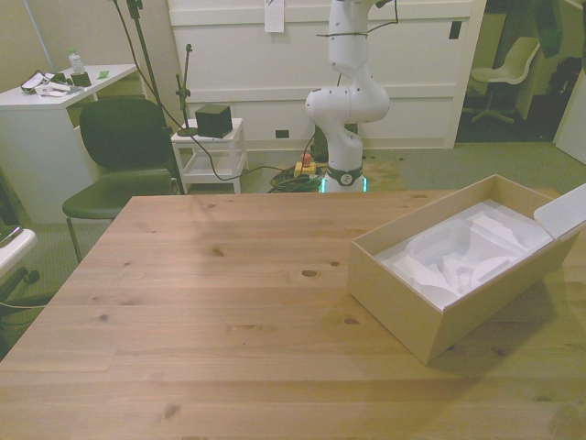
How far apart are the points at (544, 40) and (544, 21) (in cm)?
2.3
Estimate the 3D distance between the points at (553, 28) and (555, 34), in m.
0.008
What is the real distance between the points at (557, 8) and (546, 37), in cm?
3.1
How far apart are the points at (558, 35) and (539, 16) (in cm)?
3.8
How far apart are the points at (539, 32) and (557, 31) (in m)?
0.021
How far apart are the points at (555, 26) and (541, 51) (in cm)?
2.9
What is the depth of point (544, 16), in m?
0.445
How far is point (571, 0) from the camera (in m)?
0.487
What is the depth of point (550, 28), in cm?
44.0
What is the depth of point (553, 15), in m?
0.436
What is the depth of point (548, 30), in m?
0.443
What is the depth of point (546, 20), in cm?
44.4
